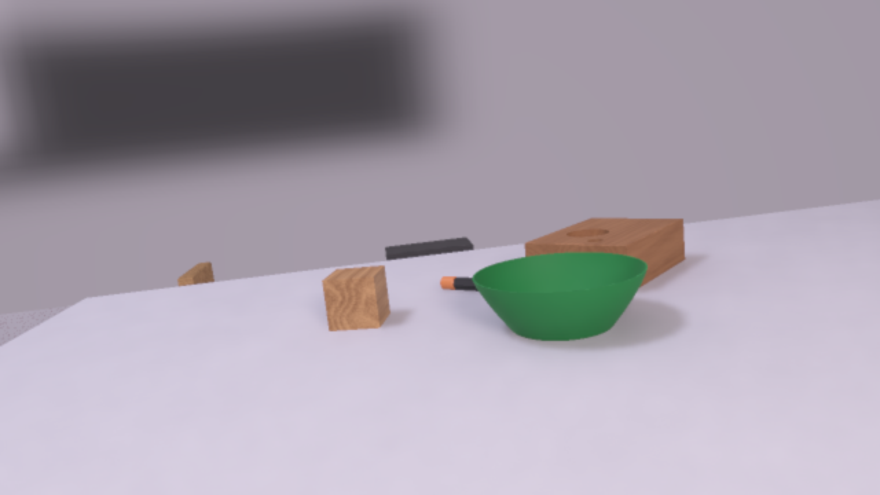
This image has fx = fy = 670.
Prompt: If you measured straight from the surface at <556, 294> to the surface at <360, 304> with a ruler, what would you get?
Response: 14.6 centimeters

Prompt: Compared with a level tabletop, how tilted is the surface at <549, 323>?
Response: 56°

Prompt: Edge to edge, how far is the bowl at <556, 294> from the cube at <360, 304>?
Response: 6.9 centimeters

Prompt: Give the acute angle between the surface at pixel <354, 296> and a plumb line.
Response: 0°

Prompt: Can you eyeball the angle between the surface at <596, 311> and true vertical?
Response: 32°

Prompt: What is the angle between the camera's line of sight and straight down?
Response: 80°

